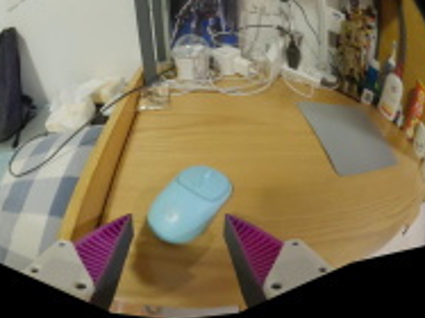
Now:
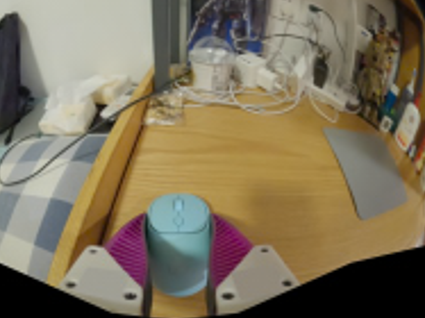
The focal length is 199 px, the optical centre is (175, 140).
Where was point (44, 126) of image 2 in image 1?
[50, 125]
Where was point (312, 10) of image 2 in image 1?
[282, 0]
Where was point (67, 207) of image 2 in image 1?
[75, 181]
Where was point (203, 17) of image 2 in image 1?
[182, 18]
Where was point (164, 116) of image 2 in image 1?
[154, 103]
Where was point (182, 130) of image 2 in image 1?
[170, 113]
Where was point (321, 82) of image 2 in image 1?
[295, 64]
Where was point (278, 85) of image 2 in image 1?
[253, 70]
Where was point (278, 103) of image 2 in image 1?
[252, 85]
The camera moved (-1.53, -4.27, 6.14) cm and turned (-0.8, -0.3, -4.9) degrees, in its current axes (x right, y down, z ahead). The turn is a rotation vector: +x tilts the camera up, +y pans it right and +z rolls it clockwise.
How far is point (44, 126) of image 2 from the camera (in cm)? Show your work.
Same point in image 1: (50, 125)
Lens distortion: too large to triangulate
Depth by eye: about 44.7 cm
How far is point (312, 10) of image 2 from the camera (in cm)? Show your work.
Same point in image 1: (282, 0)
Lens distortion: too large to triangulate
Depth by eye: about 35.2 cm
